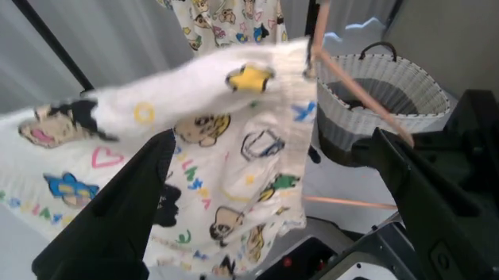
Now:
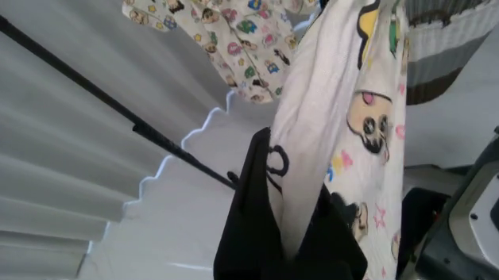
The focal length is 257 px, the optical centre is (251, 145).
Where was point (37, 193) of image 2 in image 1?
out of view
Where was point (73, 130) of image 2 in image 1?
[8, 56]
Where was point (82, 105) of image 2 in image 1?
[31, 34]
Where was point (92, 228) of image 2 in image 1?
out of view
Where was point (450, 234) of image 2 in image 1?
out of view
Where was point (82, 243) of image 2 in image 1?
out of view
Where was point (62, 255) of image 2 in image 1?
out of view
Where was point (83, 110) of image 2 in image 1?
[30, 41]
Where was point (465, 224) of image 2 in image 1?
out of view
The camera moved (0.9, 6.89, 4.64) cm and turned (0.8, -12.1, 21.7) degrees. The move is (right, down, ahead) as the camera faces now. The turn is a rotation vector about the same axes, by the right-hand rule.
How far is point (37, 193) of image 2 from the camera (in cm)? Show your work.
Match in image 1: out of view, so can't triangulate
Depth ≈ 115.4 cm
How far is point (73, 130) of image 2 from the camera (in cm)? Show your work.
Match in image 1: (8, 56)
Lens distortion: too large to triangulate
Depth ≈ 115.2 cm
